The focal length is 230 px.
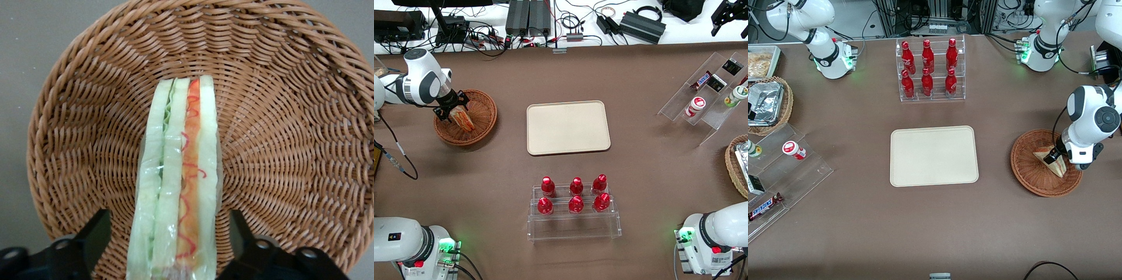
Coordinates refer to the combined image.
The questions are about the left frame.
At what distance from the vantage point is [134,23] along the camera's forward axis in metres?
0.163

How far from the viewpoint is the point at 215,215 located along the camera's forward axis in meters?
0.136

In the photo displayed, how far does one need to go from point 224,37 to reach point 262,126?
85 millimetres

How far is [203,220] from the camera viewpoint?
5.03 inches

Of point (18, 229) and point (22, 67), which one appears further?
point (18, 229)

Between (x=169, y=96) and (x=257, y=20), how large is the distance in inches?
3.30

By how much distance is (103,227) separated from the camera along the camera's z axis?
139mm

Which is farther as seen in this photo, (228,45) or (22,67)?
(22,67)

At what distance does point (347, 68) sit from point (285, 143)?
7.9 cm

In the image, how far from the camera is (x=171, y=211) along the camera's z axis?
12.7 centimetres

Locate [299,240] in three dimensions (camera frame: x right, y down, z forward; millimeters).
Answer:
(110, 96, 222)

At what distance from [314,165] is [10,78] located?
0.310m

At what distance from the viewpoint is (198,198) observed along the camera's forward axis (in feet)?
0.435

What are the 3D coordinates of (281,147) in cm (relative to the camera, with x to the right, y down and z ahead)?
(8.8, 0.5, 21.4)

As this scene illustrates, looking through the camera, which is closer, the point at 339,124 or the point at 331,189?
the point at 339,124

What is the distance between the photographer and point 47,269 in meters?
0.092

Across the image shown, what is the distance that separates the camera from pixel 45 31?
0.213 m
